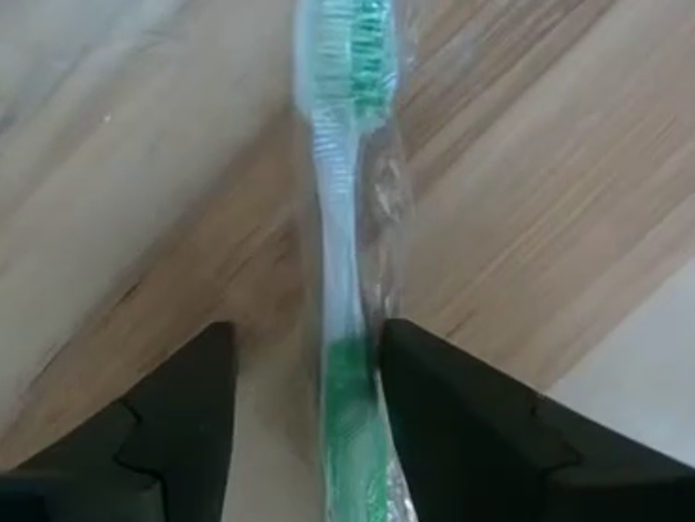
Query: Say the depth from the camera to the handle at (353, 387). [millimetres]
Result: about 113 mm
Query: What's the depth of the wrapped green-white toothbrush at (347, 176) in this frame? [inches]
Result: about 4.2 in
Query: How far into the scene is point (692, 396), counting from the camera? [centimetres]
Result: about 13.1 cm
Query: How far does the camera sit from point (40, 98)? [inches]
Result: about 3.7 in
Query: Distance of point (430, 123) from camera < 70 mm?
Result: no
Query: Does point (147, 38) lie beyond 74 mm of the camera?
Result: yes
